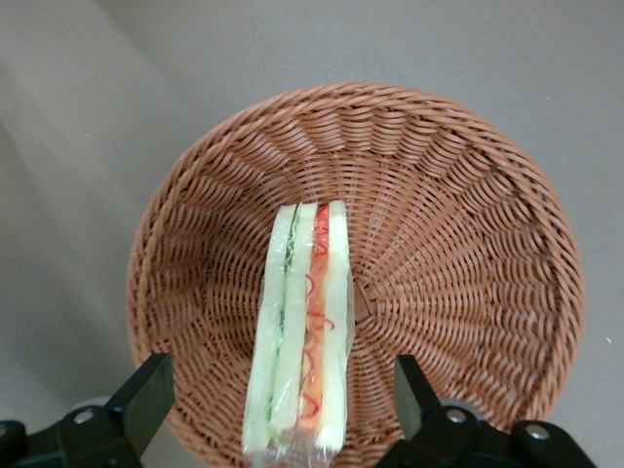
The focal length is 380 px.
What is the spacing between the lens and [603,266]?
28.8 centimetres

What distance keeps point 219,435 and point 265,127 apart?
0.218 m

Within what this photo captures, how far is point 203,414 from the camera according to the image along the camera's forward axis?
0.889 feet

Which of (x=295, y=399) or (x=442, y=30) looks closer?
(x=295, y=399)

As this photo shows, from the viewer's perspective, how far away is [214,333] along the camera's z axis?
293 millimetres

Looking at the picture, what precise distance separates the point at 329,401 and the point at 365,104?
16.4 centimetres

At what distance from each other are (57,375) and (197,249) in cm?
17.8

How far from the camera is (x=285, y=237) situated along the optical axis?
0.243 m

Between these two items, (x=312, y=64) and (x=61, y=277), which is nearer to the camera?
(x=312, y=64)

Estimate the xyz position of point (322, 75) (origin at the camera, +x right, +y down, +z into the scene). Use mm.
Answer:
(5, -118, 271)

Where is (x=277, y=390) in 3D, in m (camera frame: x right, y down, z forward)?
(-0.018, 0.075, 0.187)

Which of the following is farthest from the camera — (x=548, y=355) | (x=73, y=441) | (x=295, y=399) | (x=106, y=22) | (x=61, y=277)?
(x=61, y=277)

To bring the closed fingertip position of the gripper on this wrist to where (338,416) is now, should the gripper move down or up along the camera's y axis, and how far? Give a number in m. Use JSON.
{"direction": "down", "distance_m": 0.035}

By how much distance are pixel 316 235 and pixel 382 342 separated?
0.352 ft

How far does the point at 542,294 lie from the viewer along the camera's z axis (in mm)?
248

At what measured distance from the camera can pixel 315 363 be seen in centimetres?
19.5

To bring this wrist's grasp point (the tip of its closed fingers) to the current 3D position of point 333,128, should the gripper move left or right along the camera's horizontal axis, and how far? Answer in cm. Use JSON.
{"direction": "right", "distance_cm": 2.5}

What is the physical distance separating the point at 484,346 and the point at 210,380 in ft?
0.685

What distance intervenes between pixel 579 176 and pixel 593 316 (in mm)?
110

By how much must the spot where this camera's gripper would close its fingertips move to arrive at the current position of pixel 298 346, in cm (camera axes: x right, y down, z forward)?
(0.4, 0.5, 3.7)

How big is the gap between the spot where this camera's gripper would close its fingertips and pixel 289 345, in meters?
0.038

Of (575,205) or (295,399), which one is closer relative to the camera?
(295,399)

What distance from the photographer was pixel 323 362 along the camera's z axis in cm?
19.6

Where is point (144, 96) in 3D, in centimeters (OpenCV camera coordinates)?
(-12.5, -10.6, 27.8)

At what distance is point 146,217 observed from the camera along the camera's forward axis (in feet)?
0.780

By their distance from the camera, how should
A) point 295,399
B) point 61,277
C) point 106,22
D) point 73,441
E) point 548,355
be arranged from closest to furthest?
point 73,441 < point 295,399 < point 548,355 < point 106,22 < point 61,277

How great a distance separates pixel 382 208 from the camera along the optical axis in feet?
0.888
